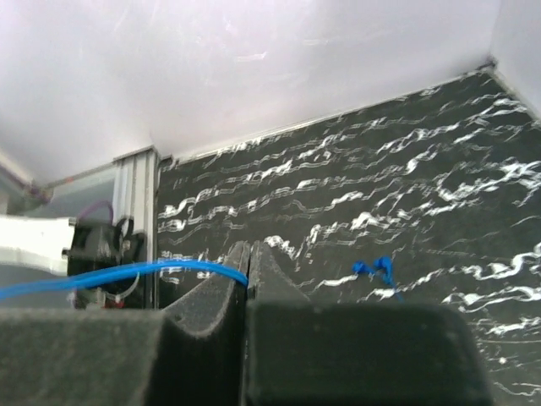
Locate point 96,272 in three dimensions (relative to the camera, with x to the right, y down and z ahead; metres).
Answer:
(-0.244, 0.098, 0.512)

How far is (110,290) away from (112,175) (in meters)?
0.31

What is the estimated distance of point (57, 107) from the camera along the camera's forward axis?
27.28 inches

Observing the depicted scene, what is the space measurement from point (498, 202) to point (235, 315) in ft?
1.94

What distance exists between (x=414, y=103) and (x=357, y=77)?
12.6 cm

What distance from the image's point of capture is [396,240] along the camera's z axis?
558mm

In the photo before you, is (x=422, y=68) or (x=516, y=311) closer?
(x=516, y=311)

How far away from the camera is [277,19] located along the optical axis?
2.087ft

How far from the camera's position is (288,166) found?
698 mm

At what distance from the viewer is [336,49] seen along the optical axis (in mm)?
700

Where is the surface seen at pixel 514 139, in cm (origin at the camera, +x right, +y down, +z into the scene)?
(41.5, -10.7, 62.0)

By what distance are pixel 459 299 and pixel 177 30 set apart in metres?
0.61

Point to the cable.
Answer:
(122, 275)

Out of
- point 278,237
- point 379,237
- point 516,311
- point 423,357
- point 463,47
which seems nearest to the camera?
point 423,357

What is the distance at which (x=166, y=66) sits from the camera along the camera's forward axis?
2.198 feet

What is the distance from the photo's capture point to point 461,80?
0.73 metres

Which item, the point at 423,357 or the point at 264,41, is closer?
the point at 423,357

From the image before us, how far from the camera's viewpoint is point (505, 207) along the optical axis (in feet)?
1.81
